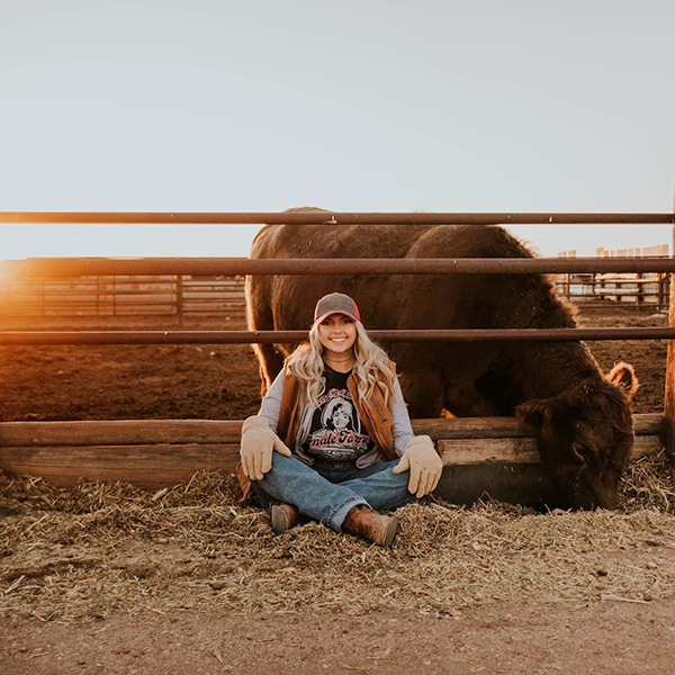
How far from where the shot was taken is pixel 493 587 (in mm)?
2664

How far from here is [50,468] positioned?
12.5ft

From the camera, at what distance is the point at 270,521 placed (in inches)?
130

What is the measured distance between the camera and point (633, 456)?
4.21 metres

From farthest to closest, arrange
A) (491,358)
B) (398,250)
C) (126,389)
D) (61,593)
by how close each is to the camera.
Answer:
(126,389) > (398,250) > (491,358) > (61,593)

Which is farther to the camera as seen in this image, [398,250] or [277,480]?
[398,250]

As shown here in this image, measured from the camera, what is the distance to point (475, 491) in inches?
155

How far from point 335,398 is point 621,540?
153 cm

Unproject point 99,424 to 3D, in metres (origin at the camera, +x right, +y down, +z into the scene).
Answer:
(-1.39, 0.51, 3.91)

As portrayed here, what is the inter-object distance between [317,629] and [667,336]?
2868 mm

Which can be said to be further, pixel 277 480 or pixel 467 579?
pixel 277 480

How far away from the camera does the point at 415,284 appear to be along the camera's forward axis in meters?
5.18

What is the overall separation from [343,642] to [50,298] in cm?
2251

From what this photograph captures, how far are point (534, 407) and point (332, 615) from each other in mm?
1938

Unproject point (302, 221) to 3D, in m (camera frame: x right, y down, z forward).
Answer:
(-0.21, -0.70, 4.05)

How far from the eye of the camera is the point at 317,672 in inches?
81.9

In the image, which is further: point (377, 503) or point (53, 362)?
point (53, 362)

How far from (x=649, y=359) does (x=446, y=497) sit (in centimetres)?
708

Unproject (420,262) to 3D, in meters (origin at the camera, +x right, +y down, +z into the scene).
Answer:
(0.48, -0.43, 3.88)

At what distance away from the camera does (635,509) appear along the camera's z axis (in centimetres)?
375

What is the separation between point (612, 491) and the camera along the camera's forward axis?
372 cm

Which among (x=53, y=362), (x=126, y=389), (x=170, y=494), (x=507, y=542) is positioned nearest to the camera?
(x=507, y=542)

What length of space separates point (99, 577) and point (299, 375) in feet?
4.25
